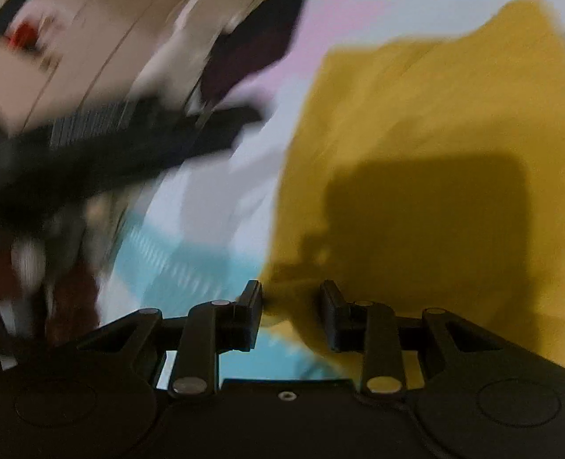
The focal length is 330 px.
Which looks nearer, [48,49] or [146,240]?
[146,240]

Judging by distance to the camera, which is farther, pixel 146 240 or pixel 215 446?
pixel 146 240

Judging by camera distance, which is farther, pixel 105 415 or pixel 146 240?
pixel 146 240

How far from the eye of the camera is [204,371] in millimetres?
62

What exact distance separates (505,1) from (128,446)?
1.142 ft

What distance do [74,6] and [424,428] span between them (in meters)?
1.03

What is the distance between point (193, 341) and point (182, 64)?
633mm

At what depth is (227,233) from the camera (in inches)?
12.79

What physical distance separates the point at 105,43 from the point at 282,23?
1.869 ft

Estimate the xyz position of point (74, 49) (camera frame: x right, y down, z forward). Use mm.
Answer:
(-546, -461, 640)

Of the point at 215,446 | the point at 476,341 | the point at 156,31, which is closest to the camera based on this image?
the point at 215,446

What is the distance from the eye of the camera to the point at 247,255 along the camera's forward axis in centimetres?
29.0

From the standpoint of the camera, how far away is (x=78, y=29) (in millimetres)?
631

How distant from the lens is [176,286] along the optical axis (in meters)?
0.35

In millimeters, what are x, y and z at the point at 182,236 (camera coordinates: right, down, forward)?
(-121, 9, 390)

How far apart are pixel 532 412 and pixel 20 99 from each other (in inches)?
37.28

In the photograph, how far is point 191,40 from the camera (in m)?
0.57

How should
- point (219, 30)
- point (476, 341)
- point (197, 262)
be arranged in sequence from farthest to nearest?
1. point (219, 30)
2. point (197, 262)
3. point (476, 341)

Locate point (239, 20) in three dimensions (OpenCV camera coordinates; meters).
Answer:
(-0.092, -0.429, 0.579)

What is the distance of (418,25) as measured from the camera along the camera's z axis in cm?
25.2

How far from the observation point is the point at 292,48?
0.40 meters

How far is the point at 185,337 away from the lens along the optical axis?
0.08 m

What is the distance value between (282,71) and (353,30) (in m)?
0.11
